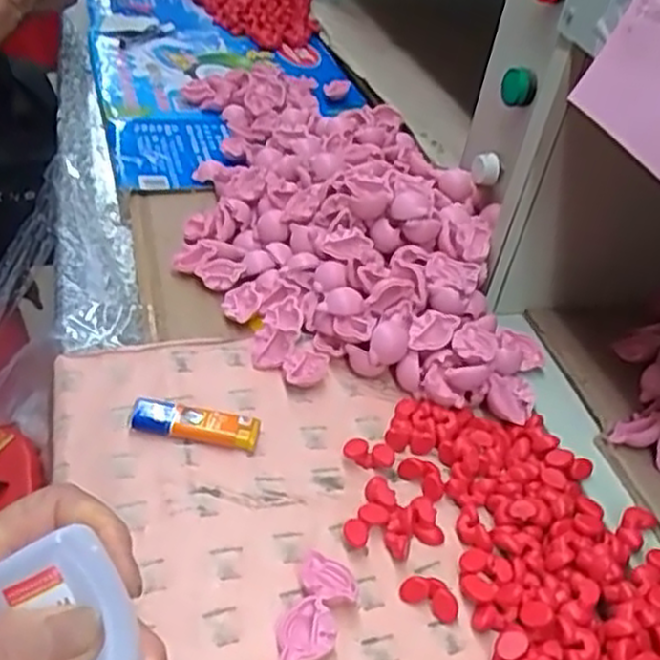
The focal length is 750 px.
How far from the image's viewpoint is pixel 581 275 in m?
0.599

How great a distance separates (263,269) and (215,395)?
13.9 cm

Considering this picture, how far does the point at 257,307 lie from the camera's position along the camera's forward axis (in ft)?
1.848

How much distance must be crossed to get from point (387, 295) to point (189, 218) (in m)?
0.215

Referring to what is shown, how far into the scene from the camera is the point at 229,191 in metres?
0.668

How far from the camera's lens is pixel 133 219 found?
0.669 m

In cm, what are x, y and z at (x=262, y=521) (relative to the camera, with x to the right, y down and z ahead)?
(-3.9, 10.9, 42.1)

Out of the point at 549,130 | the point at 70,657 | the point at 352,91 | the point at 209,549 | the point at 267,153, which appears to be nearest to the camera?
the point at 70,657

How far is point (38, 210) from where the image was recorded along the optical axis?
77.6 cm

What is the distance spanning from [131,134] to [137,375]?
15.02 inches

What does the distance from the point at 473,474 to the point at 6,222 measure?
2.380 feet

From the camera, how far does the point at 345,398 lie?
0.516 metres

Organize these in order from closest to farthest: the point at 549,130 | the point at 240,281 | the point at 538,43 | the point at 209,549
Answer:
the point at 209,549
the point at 549,130
the point at 240,281
the point at 538,43

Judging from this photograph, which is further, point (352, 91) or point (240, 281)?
point (352, 91)

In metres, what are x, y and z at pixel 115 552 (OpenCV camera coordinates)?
(-0.076, 0.078, 0.257)

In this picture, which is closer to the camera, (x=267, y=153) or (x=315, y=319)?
(x=315, y=319)

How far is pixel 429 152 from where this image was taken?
0.783m

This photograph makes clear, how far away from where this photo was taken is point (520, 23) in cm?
66.8

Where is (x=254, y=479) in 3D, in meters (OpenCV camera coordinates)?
(-0.045, 0.090, 0.442)

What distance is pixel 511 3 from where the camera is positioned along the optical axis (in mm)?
686

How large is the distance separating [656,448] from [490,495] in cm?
12.1

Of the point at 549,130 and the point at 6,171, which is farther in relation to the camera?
the point at 6,171

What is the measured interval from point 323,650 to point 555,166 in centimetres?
34.9
